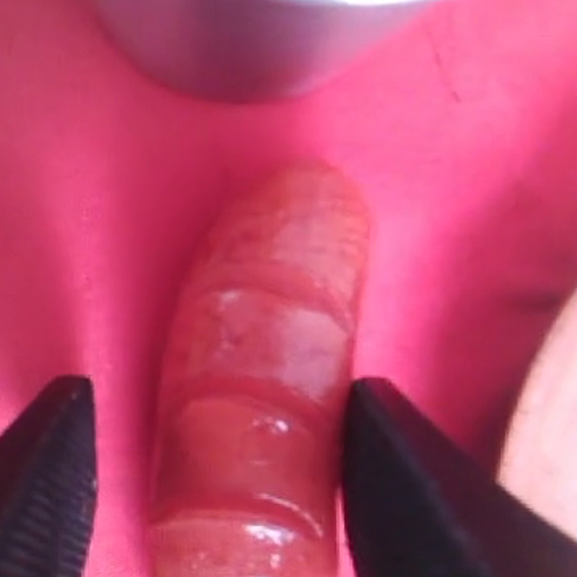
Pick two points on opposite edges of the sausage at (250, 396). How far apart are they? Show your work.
Real size: about 2.7 cm
Edges: (160, 389), (343, 405)
Apparent size = sqrt((343 - 160)^2 + (405 - 389)^2) = 184 px
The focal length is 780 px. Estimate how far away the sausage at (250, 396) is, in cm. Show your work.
Distance from the camera = focal length * real size / apparent size = 780 * 2.7 / 184 = 11.4 cm
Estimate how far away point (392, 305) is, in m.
0.135
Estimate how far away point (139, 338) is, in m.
0.133
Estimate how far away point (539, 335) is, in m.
0.135
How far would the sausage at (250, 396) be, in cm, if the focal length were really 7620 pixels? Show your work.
Distance from the camera = focal length * real size / apparent size = 7620 * 2.7 / 184 = 111.8 cm
